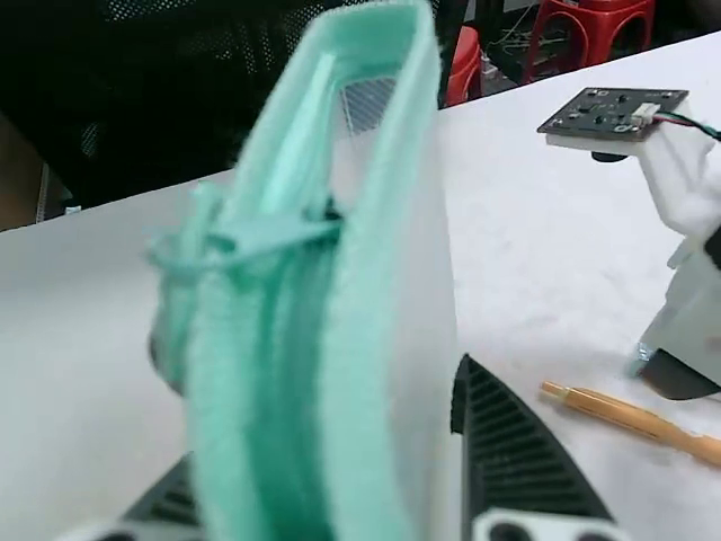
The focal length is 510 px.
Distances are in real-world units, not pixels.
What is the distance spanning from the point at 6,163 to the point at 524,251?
110.2cm

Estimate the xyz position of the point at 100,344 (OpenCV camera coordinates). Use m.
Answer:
(-0.173, 0.048, 0.339)

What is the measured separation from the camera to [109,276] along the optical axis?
0.380 meters

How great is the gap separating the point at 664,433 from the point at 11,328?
1.352ft

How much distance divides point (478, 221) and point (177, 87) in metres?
0.295

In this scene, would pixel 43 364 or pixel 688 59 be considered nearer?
pixel 43 364

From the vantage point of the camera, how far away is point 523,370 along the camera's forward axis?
29.5 cm

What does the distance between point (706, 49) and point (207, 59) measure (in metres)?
0.487

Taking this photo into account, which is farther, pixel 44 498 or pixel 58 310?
pixel 58 310

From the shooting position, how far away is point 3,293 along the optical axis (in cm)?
38.0

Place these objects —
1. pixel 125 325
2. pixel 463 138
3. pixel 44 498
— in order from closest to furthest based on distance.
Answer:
pixel 44 498 → pixel 125 325 → pixel 463 138

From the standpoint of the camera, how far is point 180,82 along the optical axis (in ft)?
1.497

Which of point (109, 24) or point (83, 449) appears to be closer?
point (83, 449)

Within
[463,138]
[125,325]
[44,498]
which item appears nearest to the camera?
[44,498]

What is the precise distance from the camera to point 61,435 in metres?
0.298

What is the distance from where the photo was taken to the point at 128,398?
1.015 ft

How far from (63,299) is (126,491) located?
6.53 inches

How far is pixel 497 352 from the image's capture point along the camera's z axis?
0.305m

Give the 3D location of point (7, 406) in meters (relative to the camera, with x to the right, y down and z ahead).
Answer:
(-0.219, 0.083, 0.315)

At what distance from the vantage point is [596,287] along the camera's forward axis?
32.8cm

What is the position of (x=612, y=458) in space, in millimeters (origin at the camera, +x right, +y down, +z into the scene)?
(125, 93, 256)

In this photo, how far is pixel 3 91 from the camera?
1.418 feet

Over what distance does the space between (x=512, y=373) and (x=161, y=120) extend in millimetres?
392
